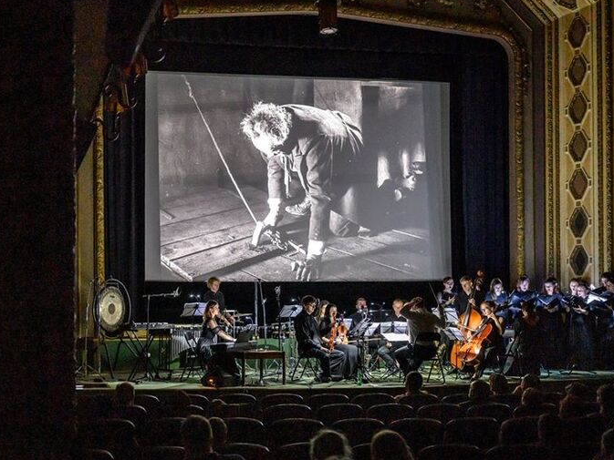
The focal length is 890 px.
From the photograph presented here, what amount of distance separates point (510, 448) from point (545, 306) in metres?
9.13

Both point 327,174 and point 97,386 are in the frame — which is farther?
point 327,174

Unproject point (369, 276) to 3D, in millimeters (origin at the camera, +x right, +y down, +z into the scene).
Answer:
(1132, 836, 15922)

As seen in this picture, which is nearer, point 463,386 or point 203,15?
point 463,386

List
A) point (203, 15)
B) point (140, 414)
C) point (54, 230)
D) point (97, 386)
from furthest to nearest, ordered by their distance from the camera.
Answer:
point (203, 15), point (97, 386), point (140, 414), point (54, 230)

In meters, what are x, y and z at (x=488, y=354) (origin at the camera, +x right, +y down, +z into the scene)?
(2.45, 1.69, 11.92)

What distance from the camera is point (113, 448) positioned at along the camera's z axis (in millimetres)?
5065

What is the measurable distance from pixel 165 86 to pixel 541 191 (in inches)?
271

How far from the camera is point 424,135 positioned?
16356 mm

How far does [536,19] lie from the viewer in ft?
51.7

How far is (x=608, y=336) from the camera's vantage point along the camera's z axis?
42.9 ft

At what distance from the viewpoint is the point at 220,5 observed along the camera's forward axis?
48.2ft

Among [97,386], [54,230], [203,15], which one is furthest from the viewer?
[203,15]

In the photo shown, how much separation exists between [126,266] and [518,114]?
7503 mm

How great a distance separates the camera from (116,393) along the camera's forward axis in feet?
22.7

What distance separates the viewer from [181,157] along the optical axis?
612 inches

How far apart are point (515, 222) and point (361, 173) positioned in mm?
2951

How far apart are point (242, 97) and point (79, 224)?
3.56 meters

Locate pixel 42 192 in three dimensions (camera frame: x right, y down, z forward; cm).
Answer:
(-46, -7, 156)

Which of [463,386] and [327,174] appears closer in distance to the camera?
[463,386]

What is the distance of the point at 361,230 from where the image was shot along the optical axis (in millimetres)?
15926

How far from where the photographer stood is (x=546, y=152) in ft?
50.9

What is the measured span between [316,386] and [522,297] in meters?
4.43
